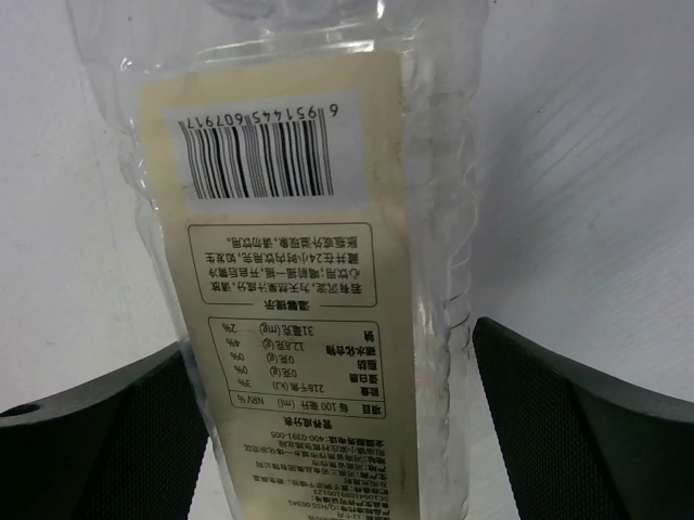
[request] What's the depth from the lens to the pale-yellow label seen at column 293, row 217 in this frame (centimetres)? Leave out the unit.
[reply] 7.8
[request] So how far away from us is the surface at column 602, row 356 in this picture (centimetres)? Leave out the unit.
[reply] 16.9
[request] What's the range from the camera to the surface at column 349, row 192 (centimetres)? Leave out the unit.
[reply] 7.5
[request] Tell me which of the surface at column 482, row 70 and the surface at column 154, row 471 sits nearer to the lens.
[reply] surface at column 154, row 471
